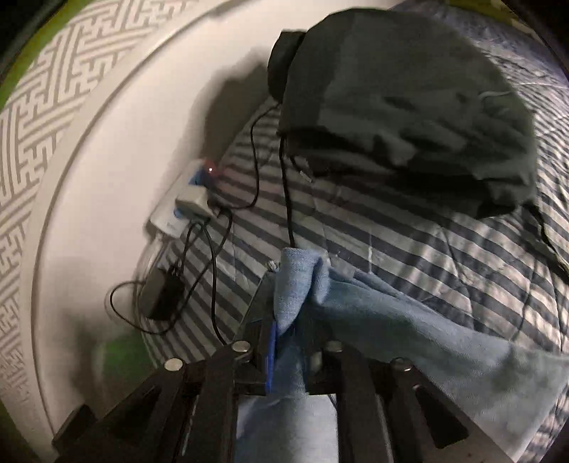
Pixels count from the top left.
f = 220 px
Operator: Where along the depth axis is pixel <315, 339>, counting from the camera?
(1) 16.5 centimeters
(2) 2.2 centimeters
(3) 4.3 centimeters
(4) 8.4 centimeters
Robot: 4
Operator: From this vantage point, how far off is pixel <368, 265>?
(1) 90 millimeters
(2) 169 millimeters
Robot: 2
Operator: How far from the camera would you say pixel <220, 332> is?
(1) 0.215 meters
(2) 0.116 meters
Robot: 1
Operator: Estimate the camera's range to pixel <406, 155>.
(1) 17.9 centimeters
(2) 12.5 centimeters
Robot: 2
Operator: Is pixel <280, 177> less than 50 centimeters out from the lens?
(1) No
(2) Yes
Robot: 2
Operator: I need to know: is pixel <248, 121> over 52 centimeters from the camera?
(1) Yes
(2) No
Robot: 2
